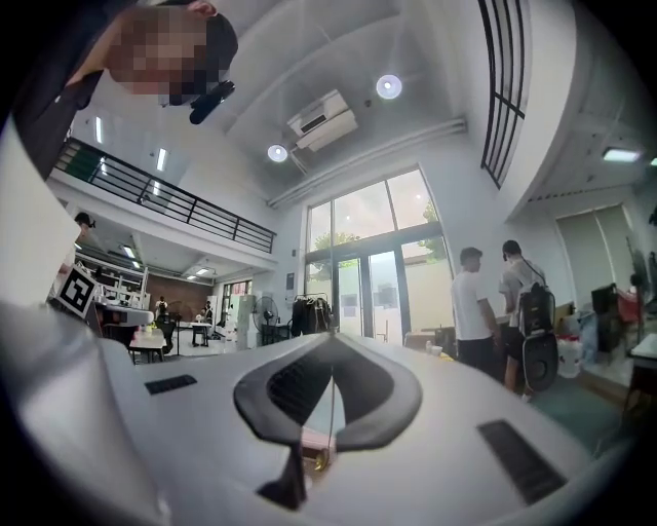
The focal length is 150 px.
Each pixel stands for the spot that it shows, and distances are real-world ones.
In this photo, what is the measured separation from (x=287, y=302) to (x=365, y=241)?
257.5 centimetres

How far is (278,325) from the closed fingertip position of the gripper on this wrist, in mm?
4381

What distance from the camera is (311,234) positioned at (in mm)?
4622

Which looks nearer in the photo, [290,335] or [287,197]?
[290,335]

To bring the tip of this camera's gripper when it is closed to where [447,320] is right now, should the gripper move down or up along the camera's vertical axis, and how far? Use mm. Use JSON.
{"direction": "down", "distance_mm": 1055}

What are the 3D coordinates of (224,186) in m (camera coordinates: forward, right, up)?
(3.735, -3.137, 2.093)

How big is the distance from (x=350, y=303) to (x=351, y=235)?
64.90 inches

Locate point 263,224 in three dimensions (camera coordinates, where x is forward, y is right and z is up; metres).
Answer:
(4.735, -2.239, 1.103)

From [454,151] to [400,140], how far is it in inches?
50.56

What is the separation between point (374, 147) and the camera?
3197 millimetres

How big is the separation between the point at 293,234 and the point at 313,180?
5.620ft

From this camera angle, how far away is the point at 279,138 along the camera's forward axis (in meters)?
3.828

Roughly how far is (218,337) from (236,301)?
1.641m

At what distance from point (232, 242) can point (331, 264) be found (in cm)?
257.3

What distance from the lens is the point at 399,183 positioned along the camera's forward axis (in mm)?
3455

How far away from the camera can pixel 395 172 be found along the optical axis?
3532mm

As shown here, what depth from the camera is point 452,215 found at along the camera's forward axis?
8.023 feet

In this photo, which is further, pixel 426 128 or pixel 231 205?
pixel 231 205

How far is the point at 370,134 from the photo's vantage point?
11.793 ft

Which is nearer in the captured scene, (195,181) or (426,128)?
(426,128)

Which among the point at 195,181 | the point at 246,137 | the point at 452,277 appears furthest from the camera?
the point at 246,137

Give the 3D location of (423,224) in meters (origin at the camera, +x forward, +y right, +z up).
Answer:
(2.879, 1.880, 0.696)

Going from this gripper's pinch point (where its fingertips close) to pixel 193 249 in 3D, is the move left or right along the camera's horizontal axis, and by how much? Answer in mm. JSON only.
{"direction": "left", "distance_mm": 3083}

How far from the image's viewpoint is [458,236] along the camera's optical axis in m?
2.318

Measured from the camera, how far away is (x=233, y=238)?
12.492 ft

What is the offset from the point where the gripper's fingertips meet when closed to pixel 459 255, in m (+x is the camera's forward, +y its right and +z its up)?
(2.156, 2.236, 0.105)

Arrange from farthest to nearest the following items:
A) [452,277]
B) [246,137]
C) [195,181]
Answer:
1. [246,137]
2. [195,181]
3. [452,277]
